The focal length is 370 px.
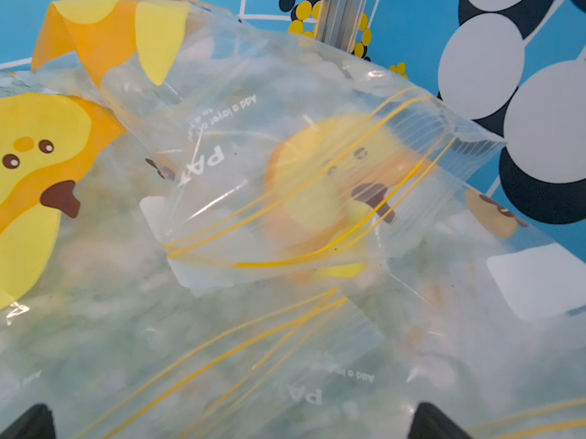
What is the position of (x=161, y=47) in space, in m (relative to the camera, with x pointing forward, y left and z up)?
(0.145, 0.055, 0.067)

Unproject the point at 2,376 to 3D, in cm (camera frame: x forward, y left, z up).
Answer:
(14.4, 13.0, -6.7)

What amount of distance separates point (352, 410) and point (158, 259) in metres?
0.125

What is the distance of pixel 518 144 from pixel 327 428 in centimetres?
27.1

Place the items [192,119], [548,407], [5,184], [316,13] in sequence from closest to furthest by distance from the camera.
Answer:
[192,119] → [5,184] → [548,407] → [316,13]

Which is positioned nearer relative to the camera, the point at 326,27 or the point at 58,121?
the point at 58,121

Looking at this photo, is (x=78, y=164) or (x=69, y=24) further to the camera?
(x=78, y=164)

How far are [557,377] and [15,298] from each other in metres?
0.272

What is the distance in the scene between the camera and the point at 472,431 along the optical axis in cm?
19.1

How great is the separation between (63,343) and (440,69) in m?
0.392

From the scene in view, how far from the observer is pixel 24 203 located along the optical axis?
157 millimetres

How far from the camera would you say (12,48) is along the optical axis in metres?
0.315

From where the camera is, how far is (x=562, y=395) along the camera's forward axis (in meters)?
0.217

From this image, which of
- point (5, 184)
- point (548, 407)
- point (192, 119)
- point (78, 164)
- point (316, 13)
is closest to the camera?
point (192, 119)

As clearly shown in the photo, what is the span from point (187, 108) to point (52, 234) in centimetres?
9.1

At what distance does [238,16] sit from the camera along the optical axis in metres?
0.434

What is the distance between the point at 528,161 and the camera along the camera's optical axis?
1.088 feet

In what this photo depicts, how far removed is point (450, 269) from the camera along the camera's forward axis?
0.258 m

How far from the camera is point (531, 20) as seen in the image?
315mm

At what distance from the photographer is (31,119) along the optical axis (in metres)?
0.170

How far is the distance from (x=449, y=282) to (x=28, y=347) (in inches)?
9.43

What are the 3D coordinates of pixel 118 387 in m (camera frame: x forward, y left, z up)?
(0.157, 0.080, -0.072)

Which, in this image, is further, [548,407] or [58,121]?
[548,407]
